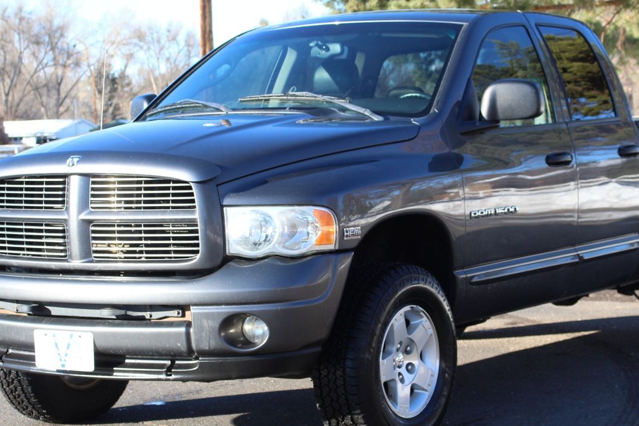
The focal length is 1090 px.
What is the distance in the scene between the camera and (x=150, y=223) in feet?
14.3

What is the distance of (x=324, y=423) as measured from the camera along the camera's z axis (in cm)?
459

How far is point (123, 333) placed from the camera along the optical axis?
4274 millimetres

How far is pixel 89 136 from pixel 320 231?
4.26 ft

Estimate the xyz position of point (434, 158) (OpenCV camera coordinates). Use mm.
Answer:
(527, -253, 5015)

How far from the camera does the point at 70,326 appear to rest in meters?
4.39

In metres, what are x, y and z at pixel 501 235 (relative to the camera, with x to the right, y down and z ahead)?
(0.90, 0.11, 5.41)

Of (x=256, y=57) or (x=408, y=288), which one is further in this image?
(x=256, y=57)

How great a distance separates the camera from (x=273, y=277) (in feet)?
13.8

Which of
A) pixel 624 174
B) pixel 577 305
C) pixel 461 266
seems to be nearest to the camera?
pixel 461 266

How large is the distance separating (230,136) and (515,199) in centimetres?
162

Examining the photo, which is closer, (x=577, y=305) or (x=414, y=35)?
(x=414, y=35)

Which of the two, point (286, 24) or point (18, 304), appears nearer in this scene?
point (18, 304)

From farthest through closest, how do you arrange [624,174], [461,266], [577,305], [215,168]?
1. [577,305]
2. [624,174]
3. [461,266]
4. [215,168]

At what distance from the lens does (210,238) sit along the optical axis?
4.23 m

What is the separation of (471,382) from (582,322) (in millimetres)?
2465

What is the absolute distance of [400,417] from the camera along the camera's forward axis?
4.70m

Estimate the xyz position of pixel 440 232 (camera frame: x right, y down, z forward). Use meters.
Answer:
(0.57, 0.09, 5.10)

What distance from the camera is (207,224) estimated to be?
13.9 feet

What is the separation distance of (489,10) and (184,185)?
8.42 feet

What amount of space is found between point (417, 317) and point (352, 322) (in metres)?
0.47

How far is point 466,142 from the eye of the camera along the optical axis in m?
5.25

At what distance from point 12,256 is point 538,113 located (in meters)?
2.56
